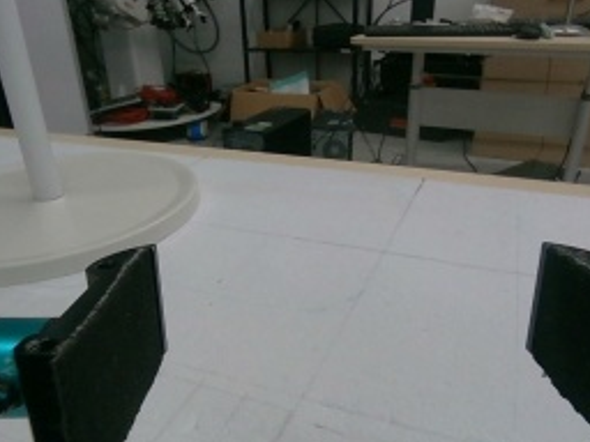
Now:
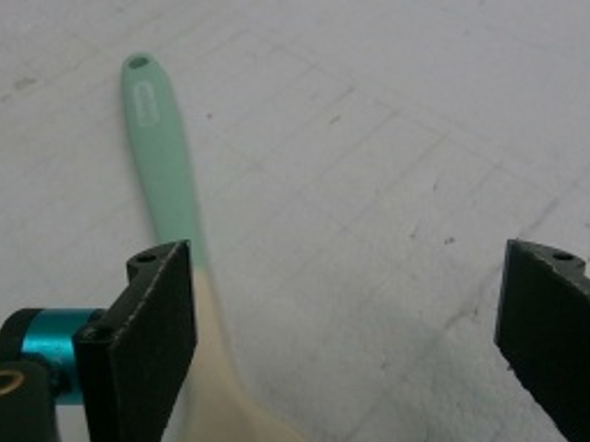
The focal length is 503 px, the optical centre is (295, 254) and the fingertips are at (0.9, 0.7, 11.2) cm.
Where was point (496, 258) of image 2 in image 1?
out of view
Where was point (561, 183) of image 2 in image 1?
[292, 398]
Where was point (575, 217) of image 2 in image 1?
[306, 422]
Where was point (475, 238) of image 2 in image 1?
out of view
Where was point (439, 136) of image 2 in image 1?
[195, 385]
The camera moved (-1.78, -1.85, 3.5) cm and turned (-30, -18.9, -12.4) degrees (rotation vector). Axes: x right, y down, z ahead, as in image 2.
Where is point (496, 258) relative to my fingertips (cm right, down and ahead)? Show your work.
In image 1: out of view, so can't triangulate
Estimated depth ≈ 13.6 cm
Right of the camera = (x − centre x) × depth / focal length = (496 − 295) × 13.6 / 503 = 5.4 cm
Down from the camera = (y − centre y) × depth / focal length = (258 − 254) × 13.6 / 503 = 0.1 cm
Offset = (right, down, depth) − fingertips = (5.4, 0.1, 13.6) − (0.9, 0.7, 11.2) = (4.5, -0.6, 2.4) cm
If I closed now, would that point be between the fingertips? no
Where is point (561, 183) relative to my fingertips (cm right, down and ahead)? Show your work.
In image 1: (292, 398)
Lens distortion: small
Corrected for the turn = (292, 398) rotated by (30, 18.9, 12.4) degrees = (463, 144)
Shift in x = 463 − 561 = -98 px
Pixels from centre = 463 − 295 = 168 px
Depth = (focal length × move right − pixels from centre × move ahead) / shift = (503 × (-1.78) − 168 × 3.5) / (-98) = (-895.34 − 588) / (-98) = -1483.34 / (-98) = 15.1 cm
Right of the camera = (x − centre x) × depth / focal length = (561 − 295) × 15.1 / 503 = 8.0 cm
Down from the camera = (y − centre y) × depth / focal length = (183 − 254) × 15.1 / 503 = -2.1 cm
Offset = (right, down, depth) − fingertips = (8.0, -2.1, 15.1) − (0.9, 0.7, 11.2) = (7.1, -2.8, 3.9) cm
If I closed now, would that point be between the fingertips? no
